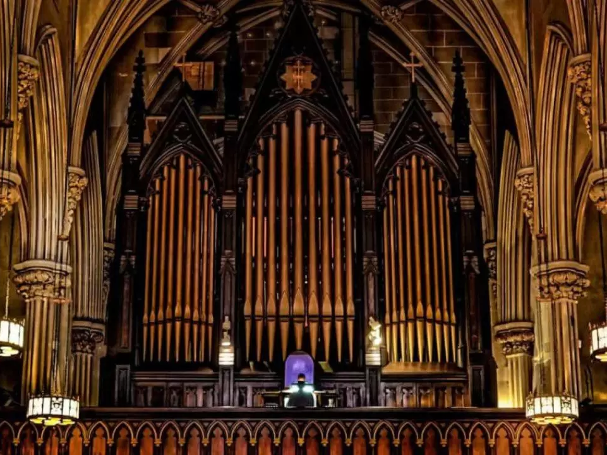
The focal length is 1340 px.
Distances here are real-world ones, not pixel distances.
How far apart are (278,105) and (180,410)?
284 inches

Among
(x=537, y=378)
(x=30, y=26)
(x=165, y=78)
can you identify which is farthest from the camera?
(x=165, y=78)

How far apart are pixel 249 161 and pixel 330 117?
6.00 feet

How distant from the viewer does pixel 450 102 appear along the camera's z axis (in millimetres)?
32077

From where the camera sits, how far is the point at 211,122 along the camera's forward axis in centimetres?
3230

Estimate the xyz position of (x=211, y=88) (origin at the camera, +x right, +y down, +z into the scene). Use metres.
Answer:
(-2.21, -3.35, 32.40)

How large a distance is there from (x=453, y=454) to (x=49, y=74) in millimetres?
10102

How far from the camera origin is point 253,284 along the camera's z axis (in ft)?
82.1

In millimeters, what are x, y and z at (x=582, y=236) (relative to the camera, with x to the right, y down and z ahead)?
(5999, 204, 28884)

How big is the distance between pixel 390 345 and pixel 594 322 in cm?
598

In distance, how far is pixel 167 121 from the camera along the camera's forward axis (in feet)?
86.2

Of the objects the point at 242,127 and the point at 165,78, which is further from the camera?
the point at 165,78

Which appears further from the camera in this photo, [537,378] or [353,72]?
[353,72]

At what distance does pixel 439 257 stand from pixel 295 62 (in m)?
4.90

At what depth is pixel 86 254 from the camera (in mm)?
30043

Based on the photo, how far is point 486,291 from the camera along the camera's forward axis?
24670 millimetres

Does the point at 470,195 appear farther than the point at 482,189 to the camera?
No

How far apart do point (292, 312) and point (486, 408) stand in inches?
170

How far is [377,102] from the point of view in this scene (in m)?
32.7

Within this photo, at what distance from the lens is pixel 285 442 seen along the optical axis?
71.9ft

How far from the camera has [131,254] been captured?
2517cm

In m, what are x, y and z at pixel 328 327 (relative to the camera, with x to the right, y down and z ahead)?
(0.46, 1.83, 24.53)

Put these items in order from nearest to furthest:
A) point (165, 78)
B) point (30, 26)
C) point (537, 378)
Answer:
point (30, 26)
point (537, 378)
point (165, 78)
